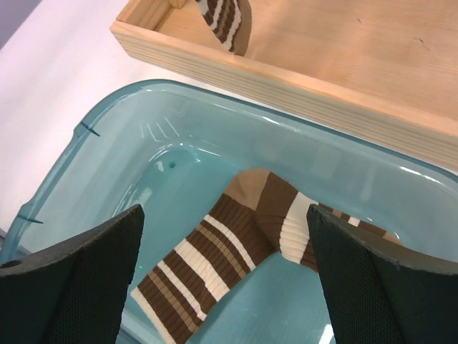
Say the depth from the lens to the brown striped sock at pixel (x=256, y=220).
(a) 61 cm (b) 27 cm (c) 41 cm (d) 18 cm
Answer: b
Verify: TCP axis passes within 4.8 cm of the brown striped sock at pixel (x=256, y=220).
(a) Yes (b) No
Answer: b
